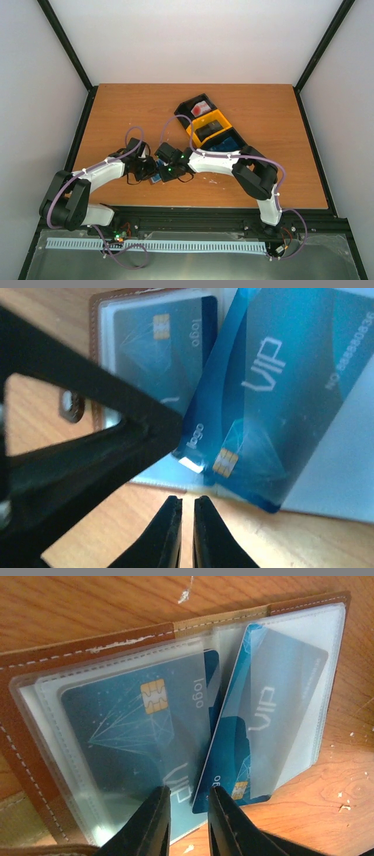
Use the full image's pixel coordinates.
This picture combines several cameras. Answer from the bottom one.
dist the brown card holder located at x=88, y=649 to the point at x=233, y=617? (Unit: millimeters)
55 mm

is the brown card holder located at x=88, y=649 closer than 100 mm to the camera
Yes

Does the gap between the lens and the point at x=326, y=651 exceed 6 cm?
Yes

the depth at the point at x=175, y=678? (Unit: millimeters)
78 mm

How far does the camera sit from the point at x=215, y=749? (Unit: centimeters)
10 cm

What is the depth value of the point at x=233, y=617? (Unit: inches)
3 in

